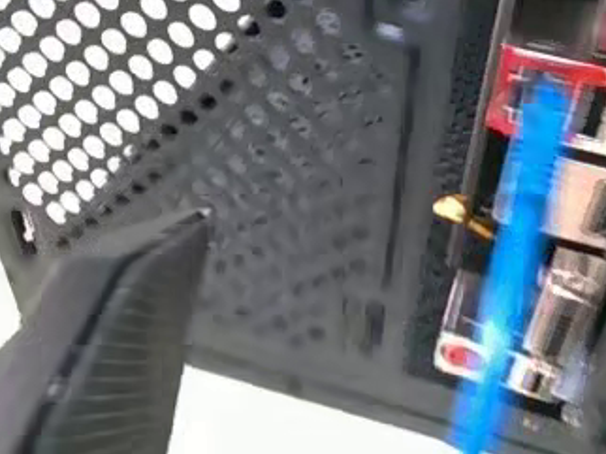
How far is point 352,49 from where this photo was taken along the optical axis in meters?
0.143

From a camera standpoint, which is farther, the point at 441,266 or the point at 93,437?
the point at 441,266

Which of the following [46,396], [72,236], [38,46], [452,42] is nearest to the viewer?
[46,396]

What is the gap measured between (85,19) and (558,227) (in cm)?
11.1

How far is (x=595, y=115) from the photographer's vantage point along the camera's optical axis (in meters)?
0.139

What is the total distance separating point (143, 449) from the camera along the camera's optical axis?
78 mm

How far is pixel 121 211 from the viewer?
7.85 inches

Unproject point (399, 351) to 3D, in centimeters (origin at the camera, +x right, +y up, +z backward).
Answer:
(2.7, -3.4, -20.4)

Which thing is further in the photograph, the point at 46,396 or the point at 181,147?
the point at 181,147

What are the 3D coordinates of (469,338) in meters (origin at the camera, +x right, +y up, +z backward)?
(0.043, -0.029, -0.192)

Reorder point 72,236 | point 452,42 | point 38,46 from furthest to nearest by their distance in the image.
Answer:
point 72,236 → point 38,46 → point 452,42

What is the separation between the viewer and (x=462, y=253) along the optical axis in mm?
172

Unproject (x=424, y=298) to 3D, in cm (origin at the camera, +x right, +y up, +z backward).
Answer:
(3.0, -1.8, -18.6)

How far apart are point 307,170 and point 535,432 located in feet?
0.350

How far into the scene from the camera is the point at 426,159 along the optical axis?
0.156m

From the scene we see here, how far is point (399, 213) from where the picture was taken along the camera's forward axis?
168 mm

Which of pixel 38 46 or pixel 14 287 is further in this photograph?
pixel 14 287

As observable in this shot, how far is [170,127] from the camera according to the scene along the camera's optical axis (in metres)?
0.175

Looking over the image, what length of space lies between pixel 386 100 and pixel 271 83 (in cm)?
2.5

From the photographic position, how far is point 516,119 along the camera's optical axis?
0.470 ft

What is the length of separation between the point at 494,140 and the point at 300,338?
88 millimetres
